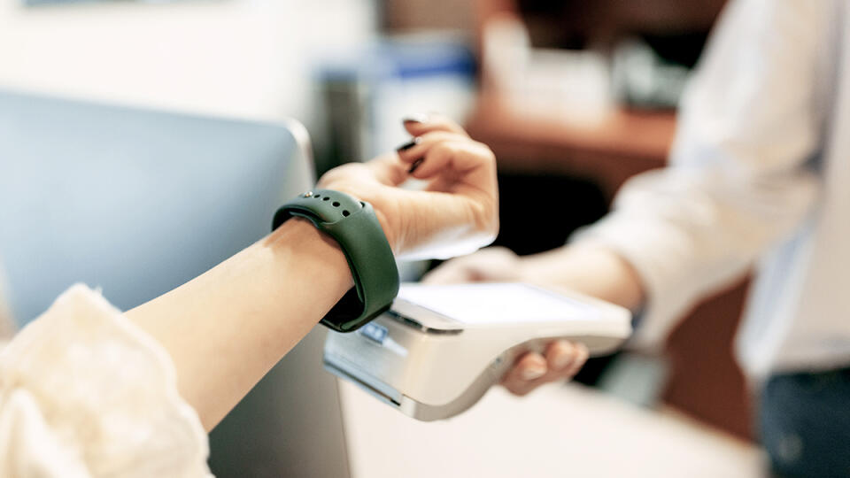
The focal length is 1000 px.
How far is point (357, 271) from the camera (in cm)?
45.7
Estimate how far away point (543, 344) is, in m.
0.540
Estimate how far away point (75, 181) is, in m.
0.572
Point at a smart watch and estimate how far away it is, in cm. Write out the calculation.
Pixel: (357, 253)
Opposite edges: (321, 189), (378, 313)
Apparent size = sqrt((378 - 321)^2 + (313 - 189)^2) = 136 px
Physical size ≈ 6.3 cm
Depth = focal length * physical size / apparent size = 1000 * 6.3 / 136 = 46.3 cm
